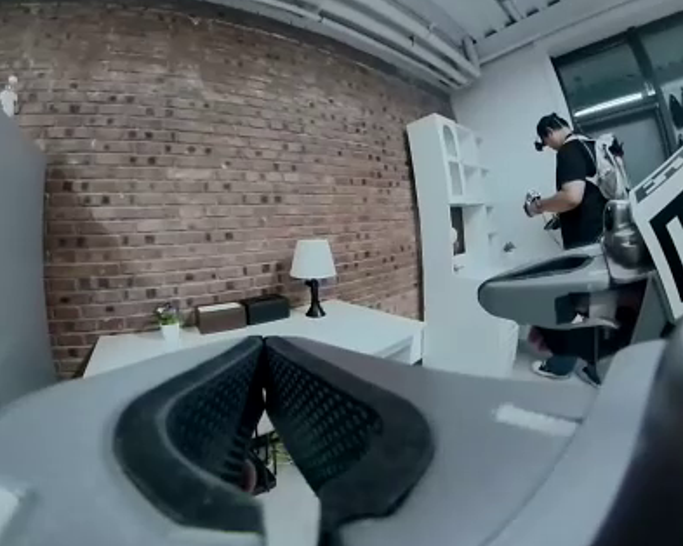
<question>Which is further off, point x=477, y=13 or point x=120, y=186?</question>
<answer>Comparing point x=477, y=13 with point x=120, y=186, the object at greater depth is point x=477, y=13.</answer>
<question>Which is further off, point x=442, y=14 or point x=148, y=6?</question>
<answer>Comparing point x=442, y=14 with point x=148, y=6, the object at greater depth is point x=442, y=14.</answer>
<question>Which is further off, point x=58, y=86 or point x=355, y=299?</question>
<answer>Comparing point x=58, y=86 with point x=355, y=299, the object at greater depth is point x=355, y=299.</answer>
